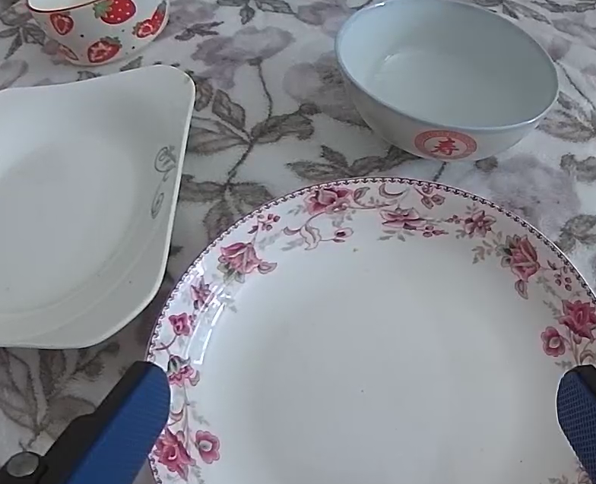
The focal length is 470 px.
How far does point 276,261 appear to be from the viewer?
0.20 meters

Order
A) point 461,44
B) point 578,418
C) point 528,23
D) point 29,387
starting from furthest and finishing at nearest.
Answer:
point 528,23 → point 461,44 → point 29,387 → point 578,418

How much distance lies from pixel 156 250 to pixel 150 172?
0.205ft

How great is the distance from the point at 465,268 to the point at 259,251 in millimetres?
90

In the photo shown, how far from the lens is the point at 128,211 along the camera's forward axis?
8.80 inches

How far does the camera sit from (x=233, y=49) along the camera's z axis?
298mm

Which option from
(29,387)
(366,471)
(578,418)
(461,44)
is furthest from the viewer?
(461,44)

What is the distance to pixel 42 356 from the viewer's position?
18.9 cm

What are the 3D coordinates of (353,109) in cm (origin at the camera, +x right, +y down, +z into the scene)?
(3.1, -7.6, 26.0)

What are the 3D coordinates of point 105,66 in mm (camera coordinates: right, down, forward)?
(-142, -123, 299)

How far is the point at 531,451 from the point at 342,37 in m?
0.21

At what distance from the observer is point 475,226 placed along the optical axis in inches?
7.60

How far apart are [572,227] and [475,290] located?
0.232 feet

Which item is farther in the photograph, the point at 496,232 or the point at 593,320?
the point at 496,232

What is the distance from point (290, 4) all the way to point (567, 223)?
0.26 meters

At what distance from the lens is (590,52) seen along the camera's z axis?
0.29 meters

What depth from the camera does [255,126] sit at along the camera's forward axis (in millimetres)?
256

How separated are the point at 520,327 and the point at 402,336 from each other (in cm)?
5.2

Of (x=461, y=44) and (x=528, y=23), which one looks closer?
(x=461, y=44)

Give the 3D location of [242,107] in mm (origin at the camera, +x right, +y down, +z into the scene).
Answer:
(-33, -78, 264)

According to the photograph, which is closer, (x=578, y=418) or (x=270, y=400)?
(x=578, y=418)

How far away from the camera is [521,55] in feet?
0.72

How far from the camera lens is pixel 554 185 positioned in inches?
8.84
